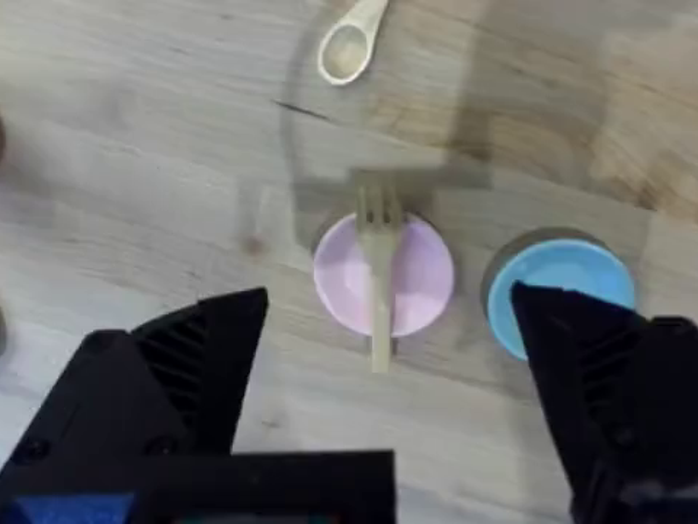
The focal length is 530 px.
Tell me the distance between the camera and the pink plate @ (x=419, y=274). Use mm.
296 mm

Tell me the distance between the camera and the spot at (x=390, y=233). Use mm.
280 mm

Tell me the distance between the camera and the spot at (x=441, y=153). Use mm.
276 mm

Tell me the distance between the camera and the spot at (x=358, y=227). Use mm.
285 mm

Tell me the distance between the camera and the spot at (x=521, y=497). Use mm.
359 mm

